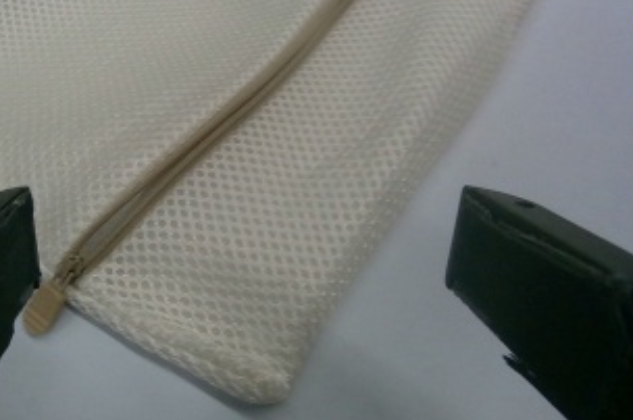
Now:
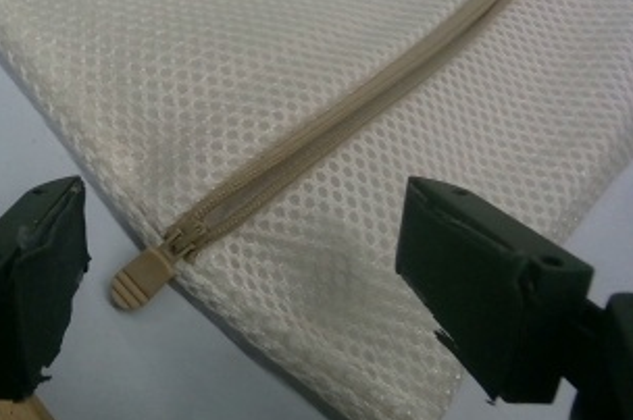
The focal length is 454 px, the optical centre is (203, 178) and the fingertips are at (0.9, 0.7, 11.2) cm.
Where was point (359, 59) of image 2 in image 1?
[198, 107]
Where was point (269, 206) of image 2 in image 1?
[132, 233]
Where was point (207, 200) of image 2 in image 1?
[79, 239]
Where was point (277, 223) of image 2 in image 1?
[139, 244]
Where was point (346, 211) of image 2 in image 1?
[192, 223]
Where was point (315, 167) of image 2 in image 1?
[166, 195]
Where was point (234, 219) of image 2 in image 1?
[107, 248]
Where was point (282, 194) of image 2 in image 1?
[141, 221]
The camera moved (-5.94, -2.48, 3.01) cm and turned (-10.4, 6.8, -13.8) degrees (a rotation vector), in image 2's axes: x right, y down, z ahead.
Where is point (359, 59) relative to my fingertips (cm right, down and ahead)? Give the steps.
Same point in image 1: (198, 107)
Lens distortion: small
Corrected for the turn = (198, 107) rotated by (10.4, -6.8, 13.8) degrees = (171, 13)
Parallax in x = 171 - 359 = -188 px
Pixels from centre = 171 - 203 = -32 px
Depth = (focal length · move right - pixels from centre · move ahead) / parallax = (454 · (-5.94) - (-32) · 3.01) / (-188) = (-2696.76 - (-96.32)) / (-188) = -2600.44 / (-188) = 13.8 cm
Right of the camera = (x - centre x) · depth / focal length = (359 - 203) · 13.8 / 454 = 4.7 cm
Down from the camera = (y - centre y) · depth / focal length = (59 - 178) · 13.8 / 454 = -3.6 cm
From the fingertips = (right, down, depth) - fingertips = (4.7, -3.6, 13.8) - (0.9, 0.7, 11.2) = (3.8, -4.3, 2.6) cm
Between the fingers? no
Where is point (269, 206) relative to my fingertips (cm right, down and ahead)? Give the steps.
Same point in image 1: (132, 233)
Lens distortion: small
Corrected for the turn = (132, 233) rotated by (10.4, -6.8, 13.8) degrees = (75, 126)
Parallax in x = 75 - 269 = -194 px
Pixels from centre = 75 - 203 = -128 px
Depth = (focal length · move right - pixels from centre · move ahead) / parallax = (454 · (-5.94) - (-128) · 3.01) / (-194) = (-2696.76 - (-385.28)) / (-194) = -2311.48 / (-194) = 11.9 cm
Right of the camera = (x - centre x) · depth / focal length = (269 - 203) · 11.9 / 454 = 1.7 cm
Down from the camera = (y - centre y) · depth / focal length = (206 - 178) · 11.9 / 454 = 0.7 cm
From the fingertips = (right, down, depth) - fingertips = (1.7, 0.7, 11.9) - (0.9, 0.7, 11.2) = (0.8, 0.0, 0.7) cm
Between the fingers? maybe
